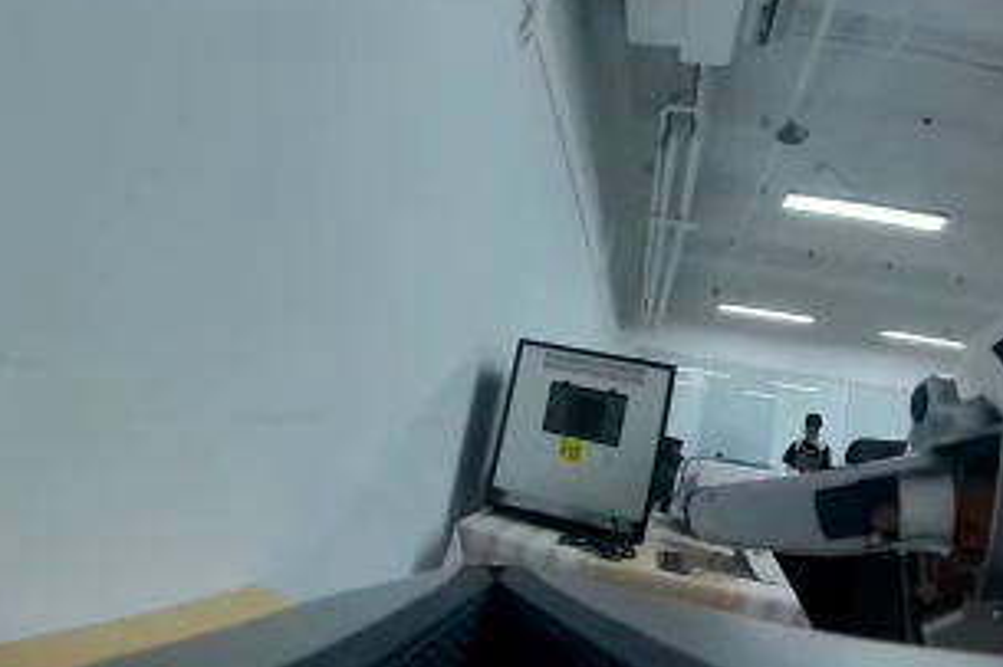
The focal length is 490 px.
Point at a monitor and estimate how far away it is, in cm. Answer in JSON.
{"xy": [583, 422], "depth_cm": 122.8}
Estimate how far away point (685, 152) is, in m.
2.68
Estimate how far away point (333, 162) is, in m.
0.66
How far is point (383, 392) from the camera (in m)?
0.89
